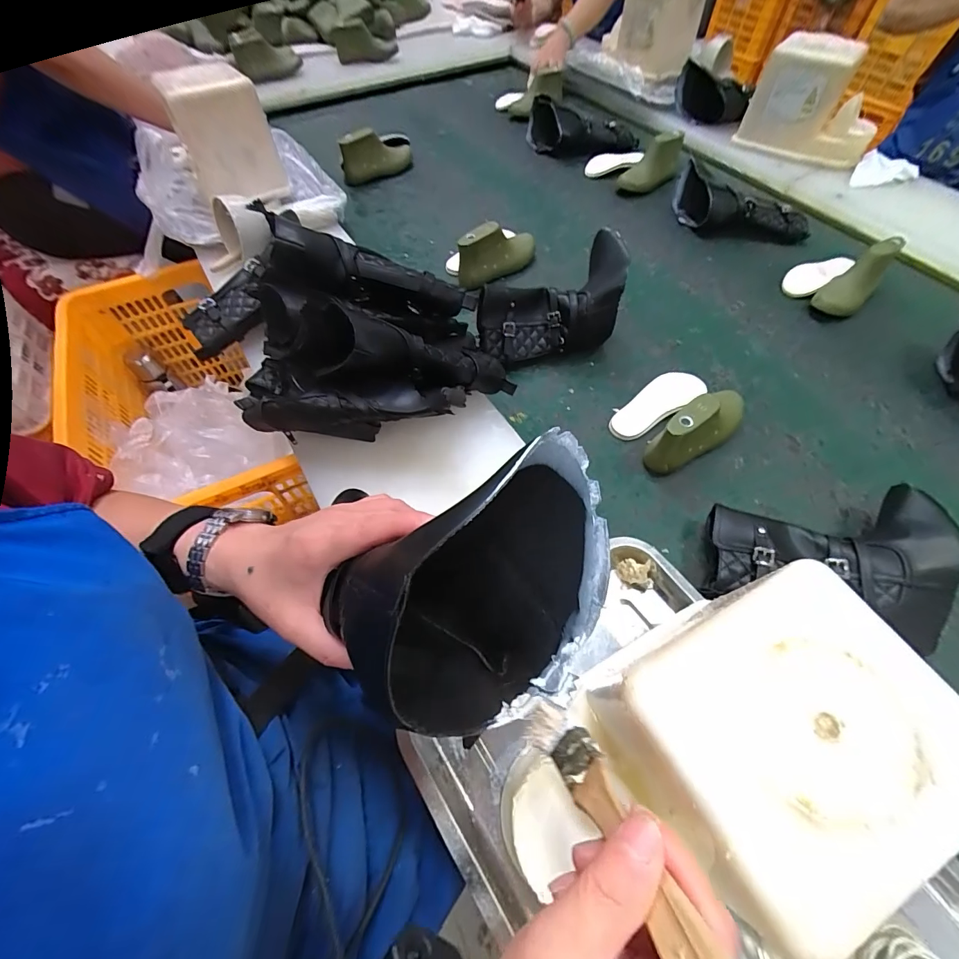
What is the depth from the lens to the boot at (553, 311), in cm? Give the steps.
Edge pixels: (479, 343), (628, 269)
Real span parallel to the image plane: about 24.3 cm
Span in pixels = sqrt((628 - 479)^2 + (343 - 269)^2) = 166 px
Focal length: about 420 px
Depth = focal length * real span / span in pixels = 420 * 24.3 / 166 = 61.5 cm
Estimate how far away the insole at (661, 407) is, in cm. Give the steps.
Edge pixels: (611, 433), (695, 375)
Real span parallel to the image plane: about 14.7 cm
Span in pixels = sqrt((695 - 611)^2 + (433 - 375)^2) = 102 px
Depth = focal length * real span / span in pixels = 420 * 14.7 / 102 = 60.5 cm
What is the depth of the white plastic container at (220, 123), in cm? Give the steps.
Edge pixels: (195, 65), (253, 200)
Real span parallel to the image plane: about 24.5 cm
Span in pixels = sqrt((253 - 195)^2 + (200 - 65)^2) = 147 px
Depth = focal length * real span / span in pixels = 420 * 24.5 / 147 = 70.0 cm
